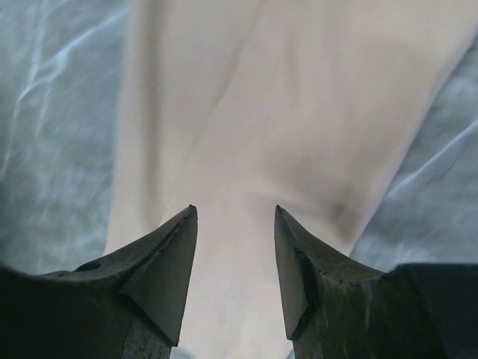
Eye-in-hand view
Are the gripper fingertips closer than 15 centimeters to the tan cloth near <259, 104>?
yes
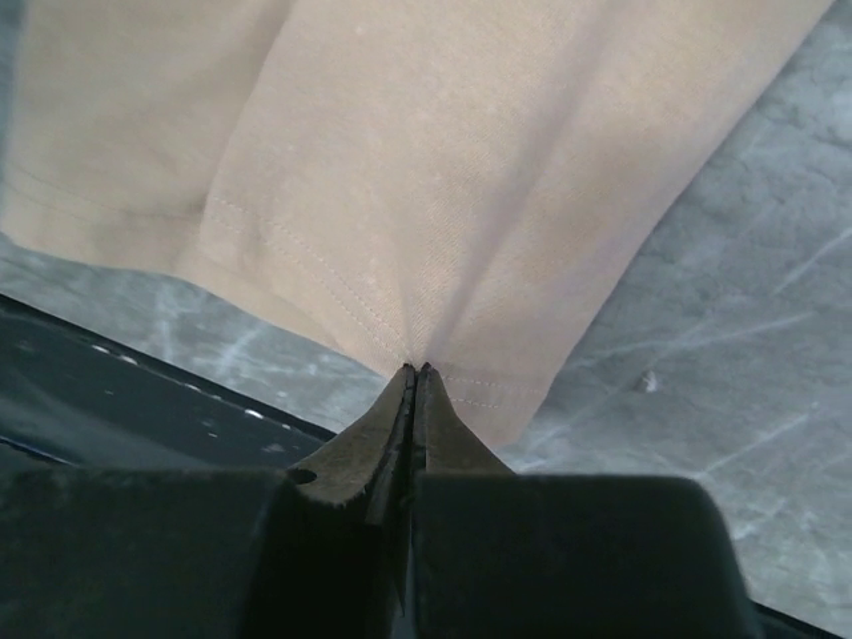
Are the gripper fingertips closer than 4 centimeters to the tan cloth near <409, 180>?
no
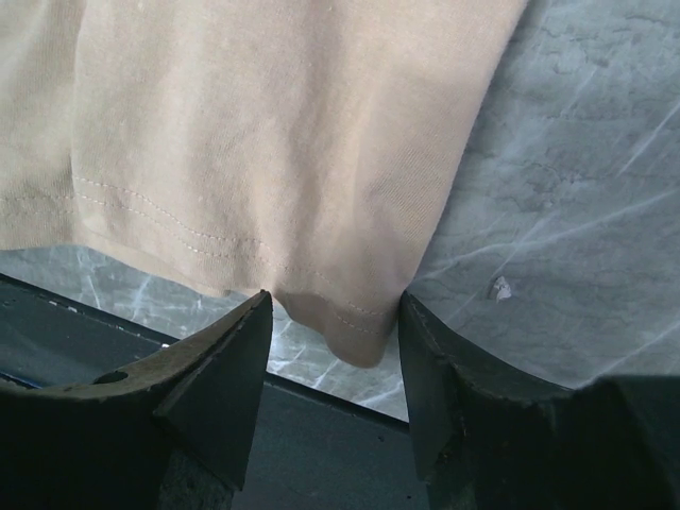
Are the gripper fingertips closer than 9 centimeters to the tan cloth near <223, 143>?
yes
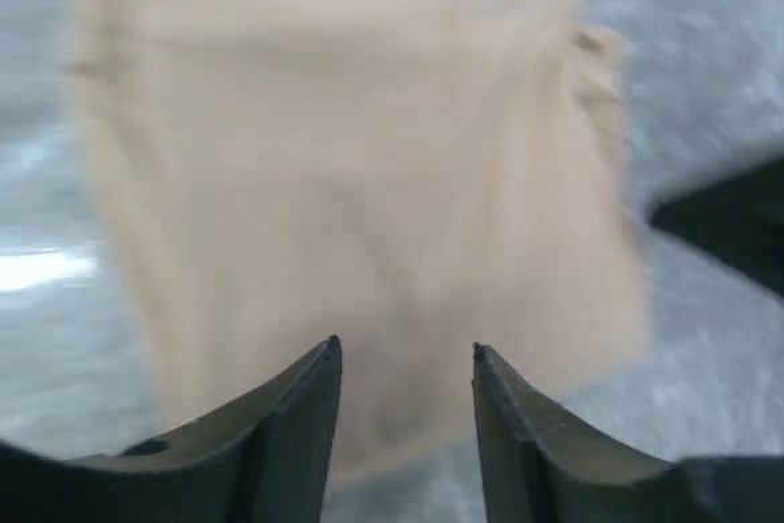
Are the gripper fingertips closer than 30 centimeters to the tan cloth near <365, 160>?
yes
